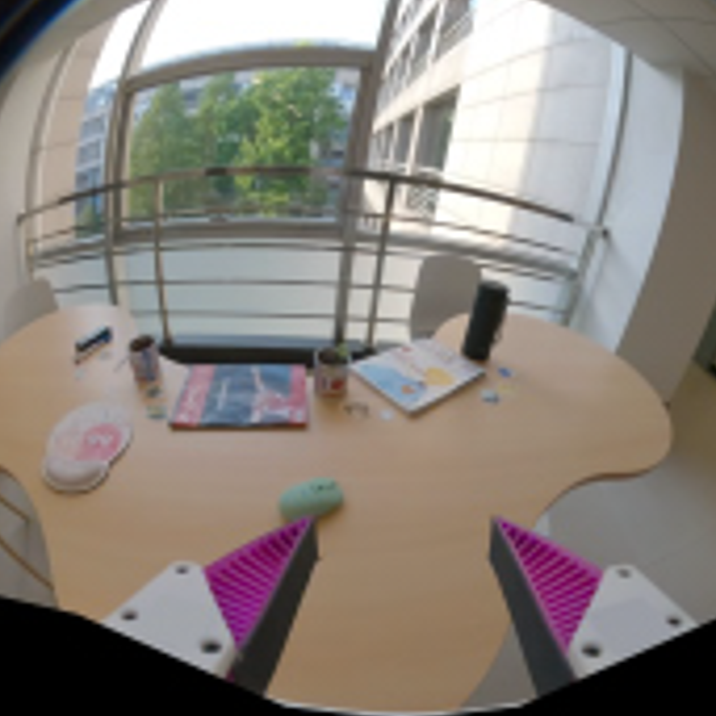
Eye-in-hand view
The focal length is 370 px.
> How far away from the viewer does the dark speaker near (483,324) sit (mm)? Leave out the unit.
901
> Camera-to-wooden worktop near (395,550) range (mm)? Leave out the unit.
466
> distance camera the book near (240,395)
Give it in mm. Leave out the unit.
724
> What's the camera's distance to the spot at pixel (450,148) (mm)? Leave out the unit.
1907
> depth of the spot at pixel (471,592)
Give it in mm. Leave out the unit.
406
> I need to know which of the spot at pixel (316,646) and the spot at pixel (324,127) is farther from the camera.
spot at pixel (324,127)
